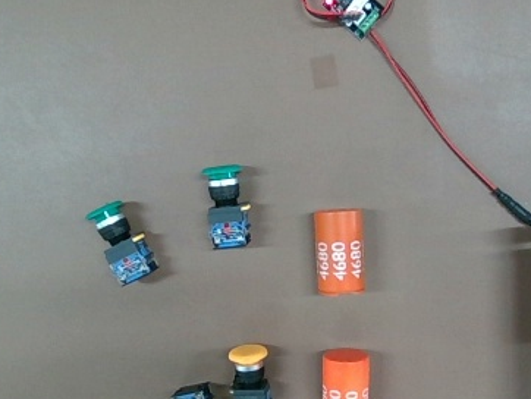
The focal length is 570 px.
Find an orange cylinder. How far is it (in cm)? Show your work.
Location: (345, 364)
Edges: (323, 394), (368, 394)
Apparent span = 368 - 323 = 45 px
Actual span ≈ 4.4 cm
Depth = focal length · actual span / apparent span = 570 · 4.4 / 45 = 55.7 cm
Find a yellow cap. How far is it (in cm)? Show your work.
Location: (250, 354)
Edges: (229, 357), (266, 352)
Apparent span = √((266 - 229)² + (357 - 352)²) = 37 px
Actual span ≈ 3.7 cm
Depth = focal length · actual span / apparent span = 570 · 3.7 / 37 = 57.0 cm
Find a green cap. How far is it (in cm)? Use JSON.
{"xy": [110, 210], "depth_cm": 54.5}
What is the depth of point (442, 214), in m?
0.557
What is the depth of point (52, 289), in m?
0.587
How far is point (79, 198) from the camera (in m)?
0.570
